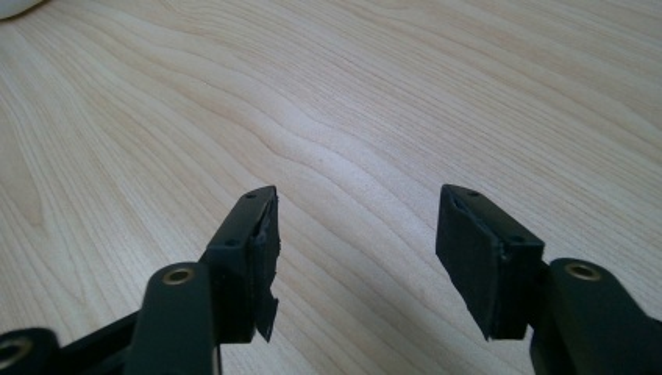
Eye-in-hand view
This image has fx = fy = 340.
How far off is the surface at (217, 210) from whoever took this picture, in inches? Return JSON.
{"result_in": 6.3}
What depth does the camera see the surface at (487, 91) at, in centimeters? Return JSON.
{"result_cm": 17.5}
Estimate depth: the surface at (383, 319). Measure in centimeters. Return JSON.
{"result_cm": 13.0}
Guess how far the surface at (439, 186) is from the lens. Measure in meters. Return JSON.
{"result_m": 0.153}
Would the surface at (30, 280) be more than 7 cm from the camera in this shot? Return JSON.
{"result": true}
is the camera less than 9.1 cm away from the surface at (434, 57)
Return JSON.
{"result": false}
